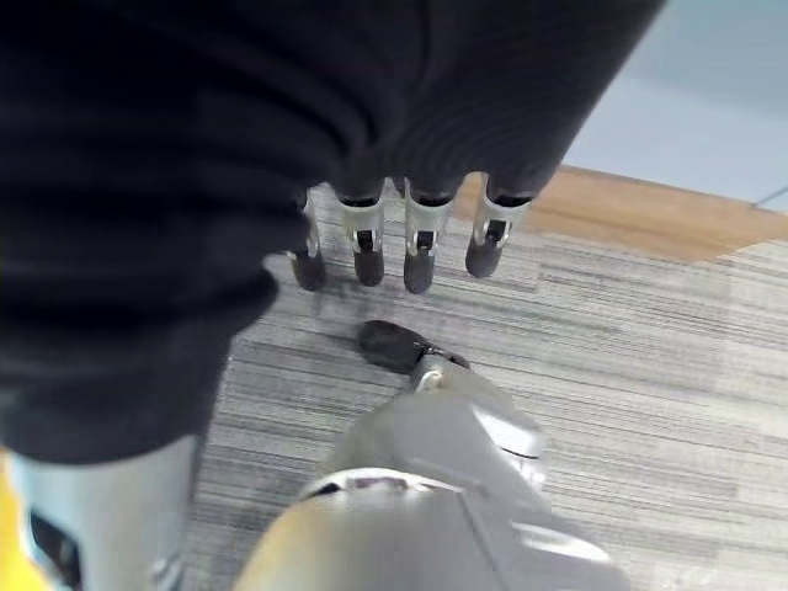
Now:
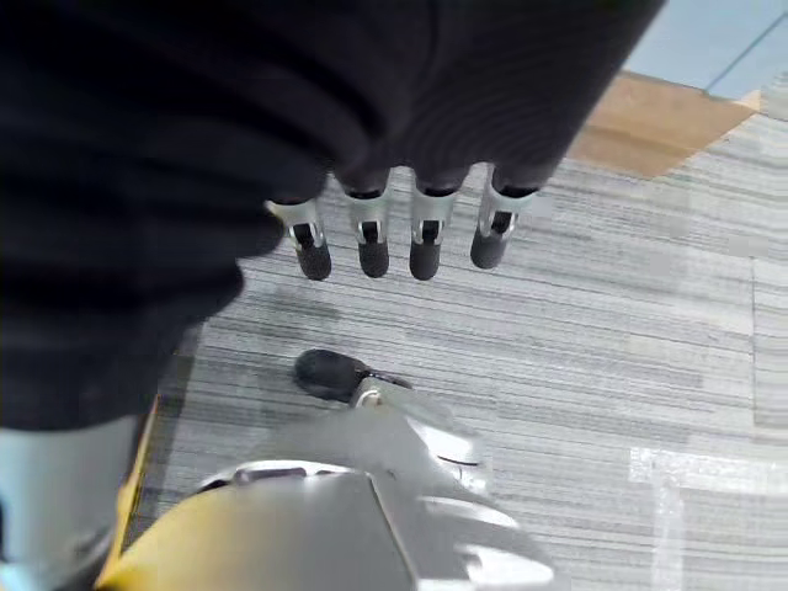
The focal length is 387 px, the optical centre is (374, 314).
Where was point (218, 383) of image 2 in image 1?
[225, 486]
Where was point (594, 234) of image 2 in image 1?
[621, 326]
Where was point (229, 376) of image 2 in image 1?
[236, 479]
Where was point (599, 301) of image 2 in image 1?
[625, 400]
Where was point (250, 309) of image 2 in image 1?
[258, 411]
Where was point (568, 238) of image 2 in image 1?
[593, 331]
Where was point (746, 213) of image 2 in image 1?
out of view
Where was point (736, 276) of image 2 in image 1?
[780, 372]
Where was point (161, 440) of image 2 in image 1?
hidden
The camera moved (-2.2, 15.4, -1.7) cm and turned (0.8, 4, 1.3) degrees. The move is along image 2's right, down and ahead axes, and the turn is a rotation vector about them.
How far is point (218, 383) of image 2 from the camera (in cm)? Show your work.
Same point in image 1: (225, 486)
Lens distortion: small
Corrected for the turn = (225, 486) rotated by (-0.8, -4, -1.3) degrees = (196, 502)
Parallax in y = 502 − 383 = 119 px
Pixels from centre = 502 − 314 = 188 px
Depth = (focal length × move down − pixels from centre × move ahead) / parallax = (387 × 15.4 − 188 × (-1.7)) / 119 = (5959.8 − (-319.6)) / 119 = 6279.4 / 119 = 52.8 cm
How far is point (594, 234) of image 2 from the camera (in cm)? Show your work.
Same point in image 1: (621, 326)
Lens distortion: small
Corrected for the turn = (621, 326) rotated by (-0.8, -4, -1.3) degrees = (585, 326)
Parallax in y = 326 − 234 = 92 px
Pixels from centre = 326 − 314 = 12 px
Depth = (focal length × move down − pixels from centre × move ahead) / parallax = (387 × 15.4 − 12 × (-1.7)) / 92 = (5959.8 − (-20.4)) / 92 = 5980.2 / 92 = 65.0 cm
